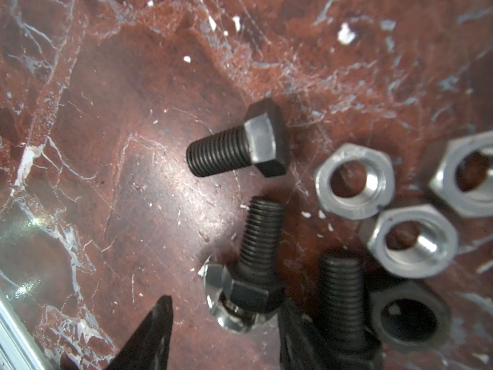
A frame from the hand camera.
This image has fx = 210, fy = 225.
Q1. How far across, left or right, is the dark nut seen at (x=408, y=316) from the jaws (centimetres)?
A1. right: 7.1 cm

